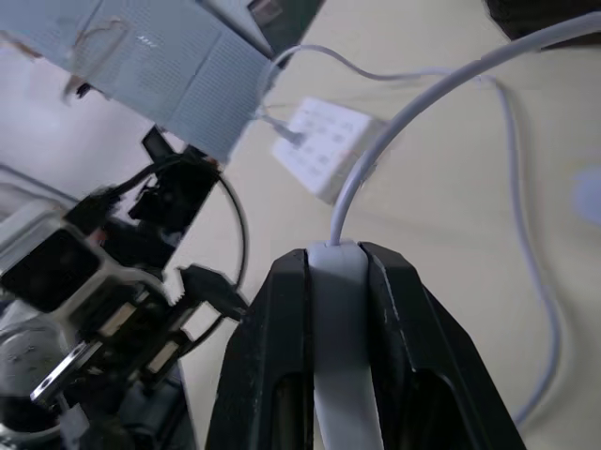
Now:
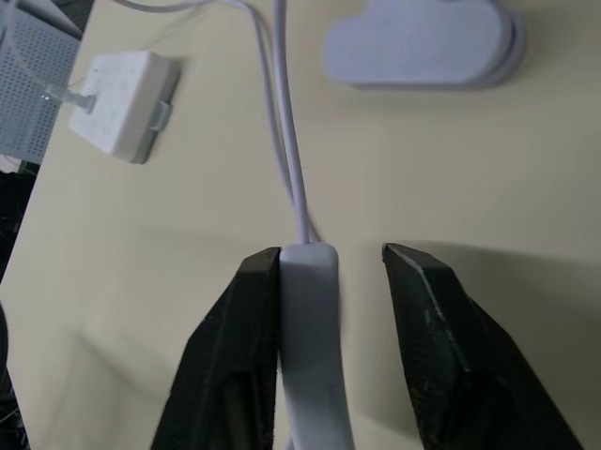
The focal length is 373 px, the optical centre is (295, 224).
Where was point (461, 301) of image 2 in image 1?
on the gripper
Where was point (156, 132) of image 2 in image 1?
hidden
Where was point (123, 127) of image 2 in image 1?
[331, 175]
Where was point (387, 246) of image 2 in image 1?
on the gripper
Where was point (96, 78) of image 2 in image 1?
[307, 120]
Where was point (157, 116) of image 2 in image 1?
hidden
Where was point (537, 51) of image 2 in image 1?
out of view
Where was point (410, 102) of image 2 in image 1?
out of view
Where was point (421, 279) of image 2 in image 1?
on the gripper
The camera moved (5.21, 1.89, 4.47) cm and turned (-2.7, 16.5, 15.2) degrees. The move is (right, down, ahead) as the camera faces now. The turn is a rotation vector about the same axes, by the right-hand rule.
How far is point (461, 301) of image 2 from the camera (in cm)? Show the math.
Match in image 1: it moves with the camera, so can't triangulate
Depth by eye ≈ 6.8 cm
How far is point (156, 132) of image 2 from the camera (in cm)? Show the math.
Match in image 1: hidden, so can't triangulate
Depth by eye ≈ 29.1 cm
